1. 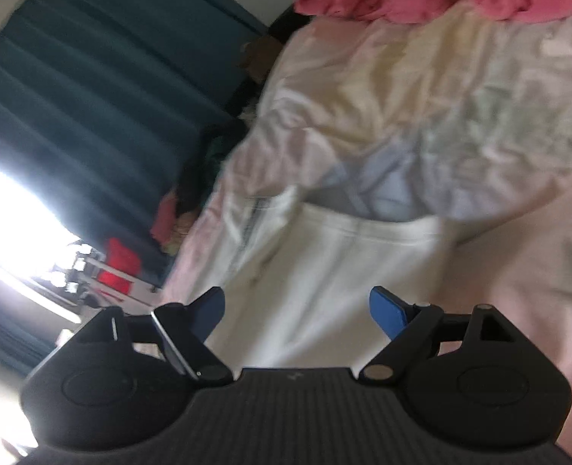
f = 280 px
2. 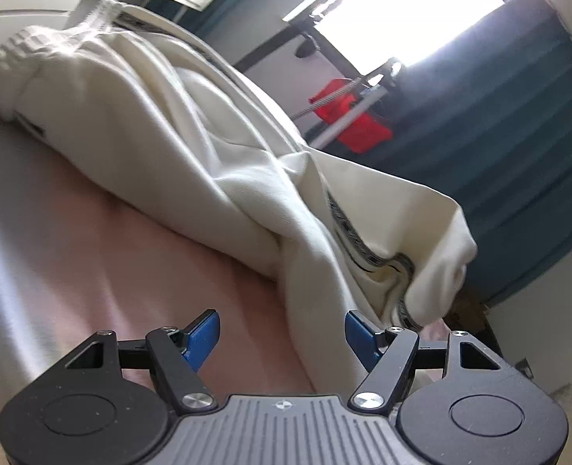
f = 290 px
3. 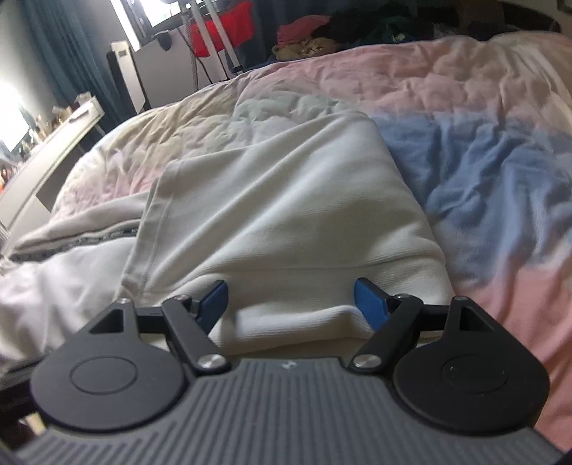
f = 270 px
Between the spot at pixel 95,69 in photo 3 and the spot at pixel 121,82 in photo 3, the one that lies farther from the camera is the spot at pixel 95,69 in photo 3.
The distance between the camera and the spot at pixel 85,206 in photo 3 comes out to 35.5 cm.
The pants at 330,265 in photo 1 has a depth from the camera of 28.3 cm.
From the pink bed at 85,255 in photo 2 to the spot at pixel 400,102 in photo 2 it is 161.4 cm.
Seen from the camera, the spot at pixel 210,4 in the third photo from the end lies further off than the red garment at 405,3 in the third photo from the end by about 90.9 cm.
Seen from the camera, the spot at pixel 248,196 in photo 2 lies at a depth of 22.1 cm.
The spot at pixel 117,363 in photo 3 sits 4.9 cm from the camera.
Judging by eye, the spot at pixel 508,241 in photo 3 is 16.3 cm from the camera.
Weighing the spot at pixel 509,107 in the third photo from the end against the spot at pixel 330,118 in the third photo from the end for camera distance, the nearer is the spot at pixel 509,107 in the third photo from the end.
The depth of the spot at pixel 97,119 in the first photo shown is 122.1 cm.
